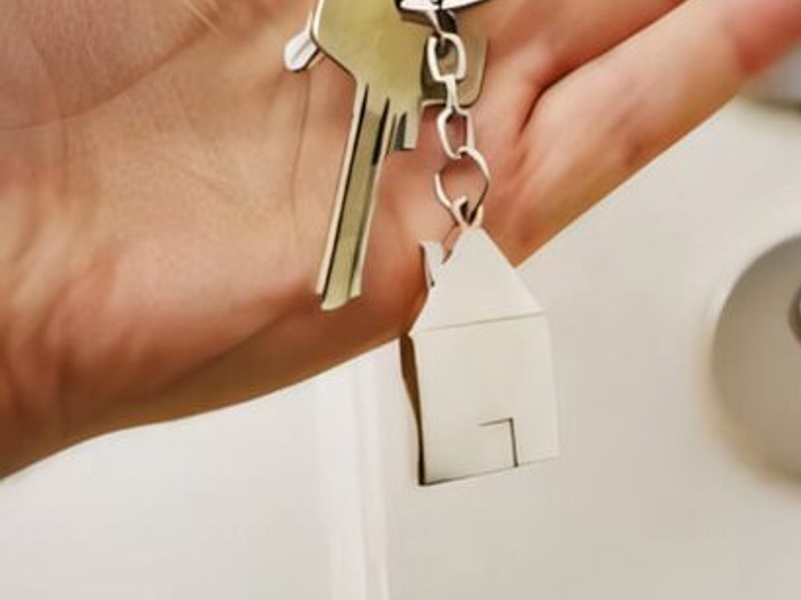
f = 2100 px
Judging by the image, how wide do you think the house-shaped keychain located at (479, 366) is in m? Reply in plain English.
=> The span of the house-shaped keychain located at (479, 366) from edge to edge is 0.023 meters.
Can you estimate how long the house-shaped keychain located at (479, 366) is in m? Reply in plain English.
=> At full length, the house-shaped keychain located at (479, 366) measures close to 0.038 meters.
